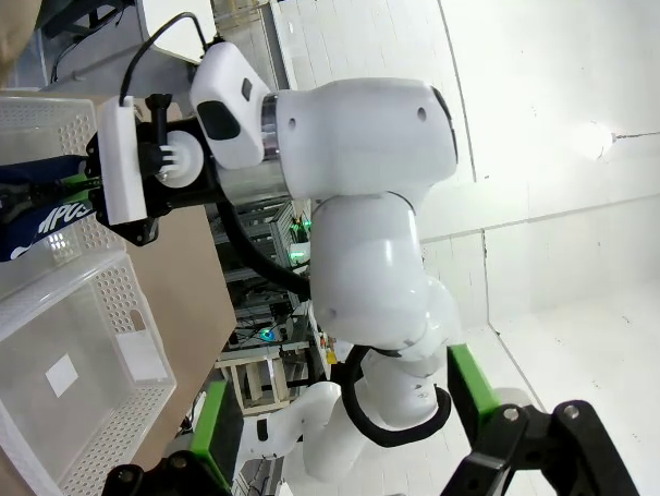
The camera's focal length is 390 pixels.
Operator: depth of the spot at column 582, row 39
Report lengths in m. Leave out the unit.
Robot: 2.84
Operator: depth of the spot at column 4, row 118
Report lengths in m. Leave out the unit.
Robot: 0.32
Operator: depth of the spot at column 51, row 70
Report lengths in m. Leave out the unit.
Robot: 1.16
Operator: depth of the spot at column 527, row 191
Report lengths in m. Leave out the unit.
Robot: 3.40
Operator: depth of the spot at column 207, row 238
Report lengths in m. Leave out the unit.
Robot: 0.87
Operator: depth of the spot at column 536, row 485
Report lengths in m. Leave out the unit.
Robot: 1.93
